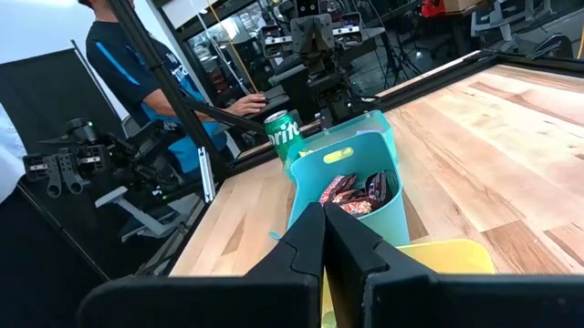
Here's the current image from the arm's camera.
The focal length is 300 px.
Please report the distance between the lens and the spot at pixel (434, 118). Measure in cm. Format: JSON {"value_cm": 56.7}
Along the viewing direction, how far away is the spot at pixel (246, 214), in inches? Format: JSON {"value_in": 22.3}
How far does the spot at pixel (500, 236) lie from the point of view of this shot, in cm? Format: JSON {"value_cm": 28.1}
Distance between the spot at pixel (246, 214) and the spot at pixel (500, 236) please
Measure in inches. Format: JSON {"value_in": 16.1}
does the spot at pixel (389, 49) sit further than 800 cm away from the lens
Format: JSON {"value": false}
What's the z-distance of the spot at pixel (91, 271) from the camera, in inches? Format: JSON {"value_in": 81.2}
